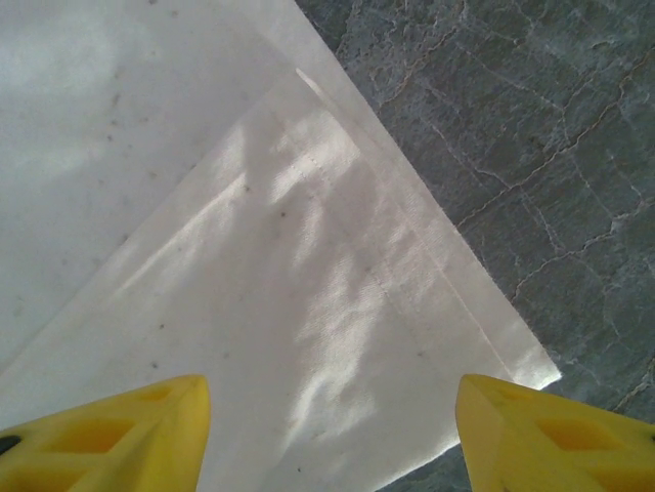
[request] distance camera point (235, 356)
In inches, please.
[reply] About 5.8 in.
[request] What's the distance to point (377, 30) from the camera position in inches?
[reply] About 5.2 in.
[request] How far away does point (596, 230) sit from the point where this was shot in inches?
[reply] About 5.4 in.
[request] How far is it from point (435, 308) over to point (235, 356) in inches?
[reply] About 2.9 in.
